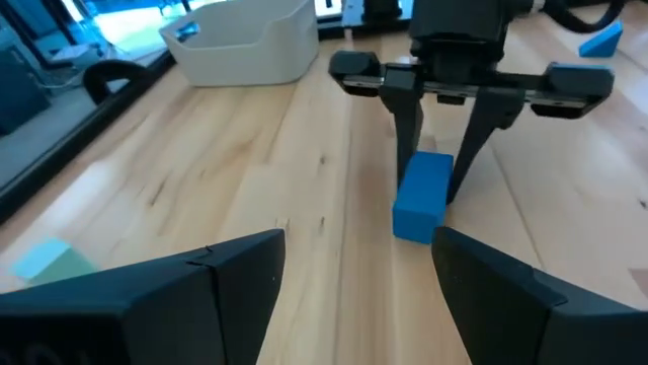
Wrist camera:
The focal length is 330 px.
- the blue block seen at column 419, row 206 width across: 3 centimetres.
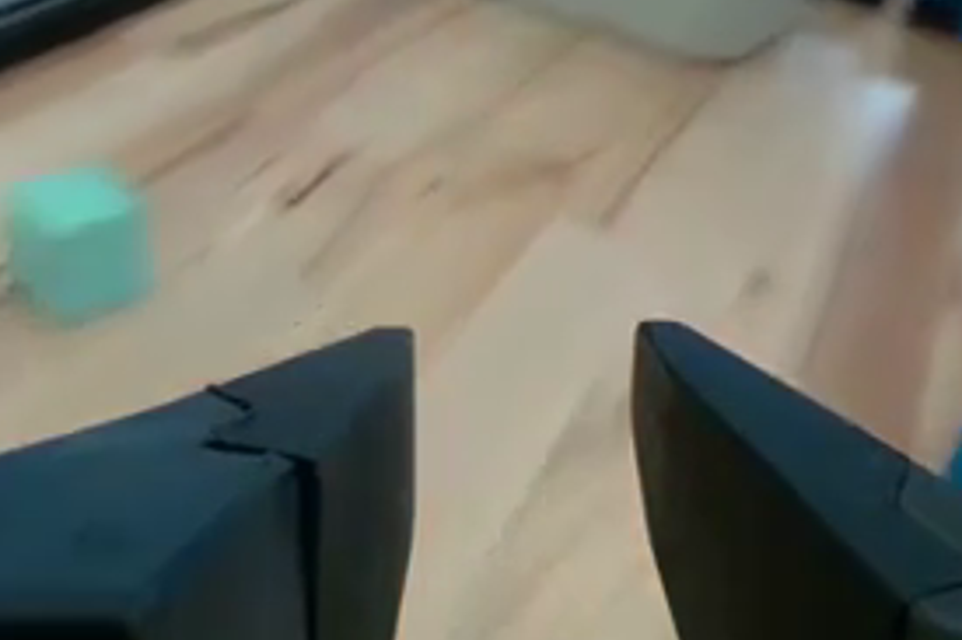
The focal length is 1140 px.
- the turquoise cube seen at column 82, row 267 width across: 4 centimetres.
